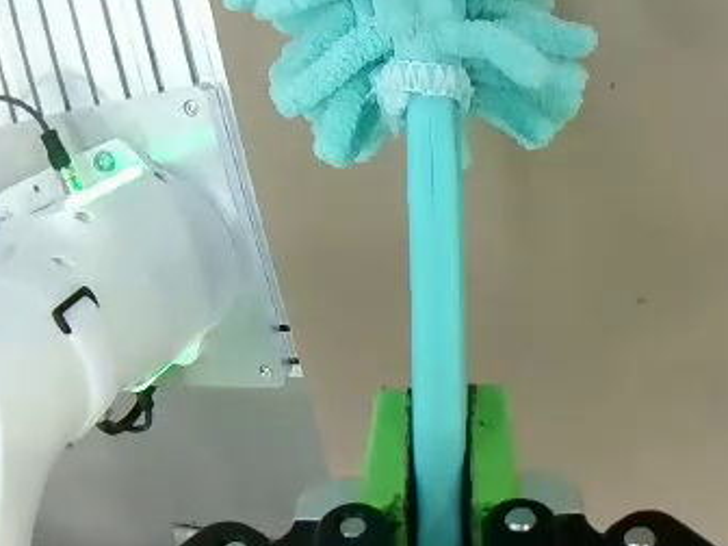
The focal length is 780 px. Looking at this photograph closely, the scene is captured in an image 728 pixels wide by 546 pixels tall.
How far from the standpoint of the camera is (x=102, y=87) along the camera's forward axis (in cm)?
55.2

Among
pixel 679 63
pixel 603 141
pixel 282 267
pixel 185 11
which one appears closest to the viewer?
pixel 679 63

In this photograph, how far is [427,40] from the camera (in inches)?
5.12

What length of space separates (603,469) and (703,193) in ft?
0.530

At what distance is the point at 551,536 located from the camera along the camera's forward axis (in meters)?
0.103

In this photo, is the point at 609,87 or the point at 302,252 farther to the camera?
the point at 302,252

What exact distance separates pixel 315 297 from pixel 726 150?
0.215m

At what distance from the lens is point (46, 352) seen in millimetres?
405

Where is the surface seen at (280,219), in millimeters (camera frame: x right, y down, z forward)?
(-42, -26, 390)

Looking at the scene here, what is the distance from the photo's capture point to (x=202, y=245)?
21.32 inches

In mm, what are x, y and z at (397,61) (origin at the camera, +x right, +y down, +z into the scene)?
(6, -36, 131)

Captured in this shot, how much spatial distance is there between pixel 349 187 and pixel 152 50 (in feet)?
0.795

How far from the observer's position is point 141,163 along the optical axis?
540mm

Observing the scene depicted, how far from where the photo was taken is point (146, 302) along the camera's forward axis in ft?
1.595

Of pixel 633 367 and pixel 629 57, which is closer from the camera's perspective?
pixel 629 57

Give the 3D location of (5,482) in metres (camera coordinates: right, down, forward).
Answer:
(-0.179, 0.107, 0.357)

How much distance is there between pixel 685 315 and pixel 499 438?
0.257 meters

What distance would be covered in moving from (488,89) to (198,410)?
4.154 ft

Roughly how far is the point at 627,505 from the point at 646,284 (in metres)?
0.137

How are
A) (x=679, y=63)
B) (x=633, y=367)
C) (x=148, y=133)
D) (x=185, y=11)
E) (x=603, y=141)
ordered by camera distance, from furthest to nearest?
(x=148, y=133), (x=185, y=11), (x=633, y=367), (x=603, y=141), (x=679, y=63)

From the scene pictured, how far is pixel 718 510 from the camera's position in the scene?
39.1 cm

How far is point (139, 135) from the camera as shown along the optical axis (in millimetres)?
550

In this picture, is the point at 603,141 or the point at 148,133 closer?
the point at 603,141
